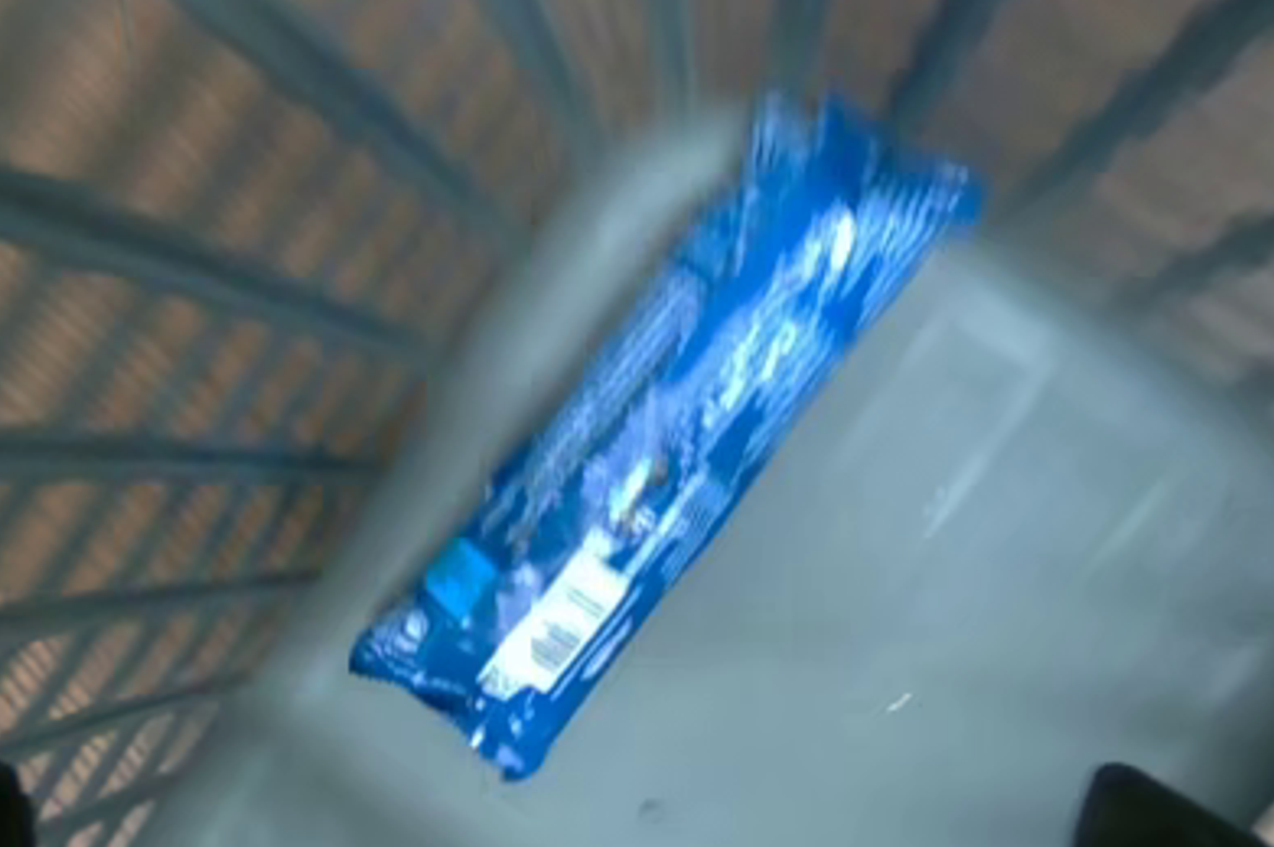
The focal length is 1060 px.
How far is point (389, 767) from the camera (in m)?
0.32
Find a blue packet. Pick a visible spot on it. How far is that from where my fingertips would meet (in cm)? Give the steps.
Where the fingertips would meet: pixel (524, 825), depth ≈ 9.5 cm
Blue packet: pixel (666, 431), depth ≈ 29.2 cm
Ahead = object depth − fingertip depth = 29.2 − 9.5 = 19.7 cm
Right of the fingertips ≈ 3.7 cm
Down from the fingertips ≈ -3.9 cm
Distance = √(ahead² + right² + down²) = √(19.7² + 3.7² + (-3.9)²) = 20.4 cm
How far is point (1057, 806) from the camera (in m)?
0.28
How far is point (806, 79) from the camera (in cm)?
27.5
